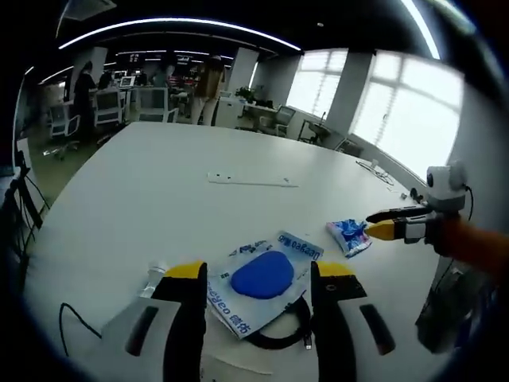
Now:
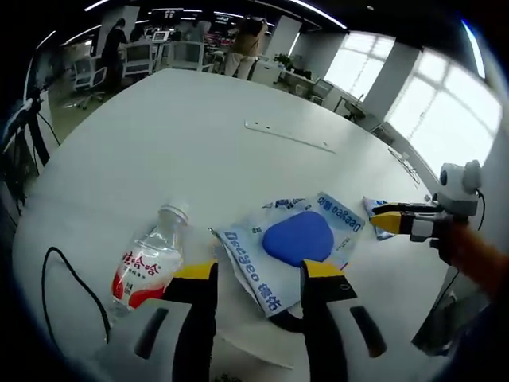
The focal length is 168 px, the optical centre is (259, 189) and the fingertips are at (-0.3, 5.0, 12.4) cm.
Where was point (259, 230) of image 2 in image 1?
[227, 275]
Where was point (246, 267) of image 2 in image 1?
[218, 304]
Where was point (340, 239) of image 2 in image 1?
[300, 270]
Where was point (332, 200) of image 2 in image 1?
[290, 236]
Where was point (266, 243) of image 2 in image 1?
[233, 284]
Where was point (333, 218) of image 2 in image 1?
[293, 252]
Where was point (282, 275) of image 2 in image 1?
[250, 307]
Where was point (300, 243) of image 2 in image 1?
[263, 279]
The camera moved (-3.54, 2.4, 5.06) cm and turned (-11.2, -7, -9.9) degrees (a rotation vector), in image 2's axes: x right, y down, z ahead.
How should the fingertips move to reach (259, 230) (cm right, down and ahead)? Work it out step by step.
In image 1: (227, 275)
Lens distortion: too large to triangulate
Depth by eye ≈ 19.3 cm
Right of the camera = (x - centre x) * depth / focal length = (259 - 259) * 19.3 / 168 = 0.0 cm
Down from the camera = (y - centre y) * depth / focal length = (230 - 189) * 19.3 / 168 = 4.7 cm
Offset = (right, down, depth) - fingertips = (0.0, 4.7, 19.3) - (-0.3, 5.0, 12.4) = (0.3, -0.3, 6.9) cm
Between the fingers? no
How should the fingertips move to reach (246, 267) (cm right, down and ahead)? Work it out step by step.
In image 1: (218, 304)
Lens distortion: too large to triangulate
Depth by eye ≈ 14.2 cm
Right of the camera ≈ -1.2 cm
Down from the camera ≈ 7.2 cm
Offset = (right, down, depth) - fingertips = (-1.2, 7.2, 14.2) - (-0.3, 5.0, 12.4) = (-0.9, 2.2, 1.8) cm
Between the fingers? no
